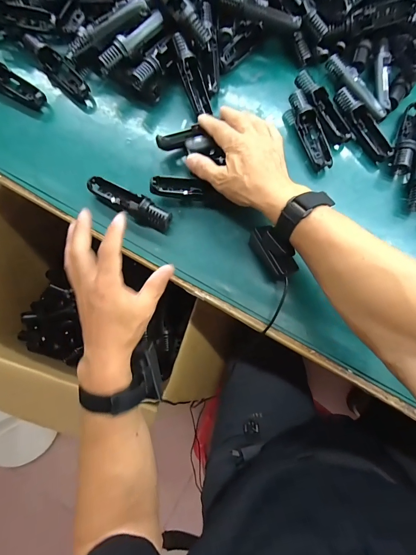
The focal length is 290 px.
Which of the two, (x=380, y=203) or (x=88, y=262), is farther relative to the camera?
(x=380, y=203)

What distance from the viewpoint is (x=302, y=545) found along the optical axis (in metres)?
0.24

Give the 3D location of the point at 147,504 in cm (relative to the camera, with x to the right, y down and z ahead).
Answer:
(-7.0, 26.0, 33.1)

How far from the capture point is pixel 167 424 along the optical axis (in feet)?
3.61

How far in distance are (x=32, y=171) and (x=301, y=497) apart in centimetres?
53.1

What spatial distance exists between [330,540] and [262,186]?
13.18 inches

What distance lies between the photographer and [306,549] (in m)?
0.24

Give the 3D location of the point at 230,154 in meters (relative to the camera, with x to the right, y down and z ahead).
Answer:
(0.027, -0.147, 0.345)

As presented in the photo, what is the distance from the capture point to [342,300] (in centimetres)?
29.9

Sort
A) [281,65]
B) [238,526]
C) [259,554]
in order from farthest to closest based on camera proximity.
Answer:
[281,65], [238,526], [259,554]

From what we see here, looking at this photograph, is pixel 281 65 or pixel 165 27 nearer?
pixel 165 27

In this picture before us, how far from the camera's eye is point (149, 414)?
1.08m

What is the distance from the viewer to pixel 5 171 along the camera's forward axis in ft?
1.34

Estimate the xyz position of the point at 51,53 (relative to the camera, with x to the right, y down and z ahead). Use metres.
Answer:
(-0.229, -0.329, 0.423)

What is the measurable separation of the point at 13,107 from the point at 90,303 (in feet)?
1.14

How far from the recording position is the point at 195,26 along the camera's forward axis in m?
0.40

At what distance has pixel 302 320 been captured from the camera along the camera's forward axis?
392 mm

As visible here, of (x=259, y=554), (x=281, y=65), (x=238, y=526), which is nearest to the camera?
(x=259, y=554)

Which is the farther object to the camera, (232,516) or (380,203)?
(380,203)

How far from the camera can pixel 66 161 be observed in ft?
1.38

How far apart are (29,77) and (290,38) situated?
0.41 m

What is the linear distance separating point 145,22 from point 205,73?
0.332ft
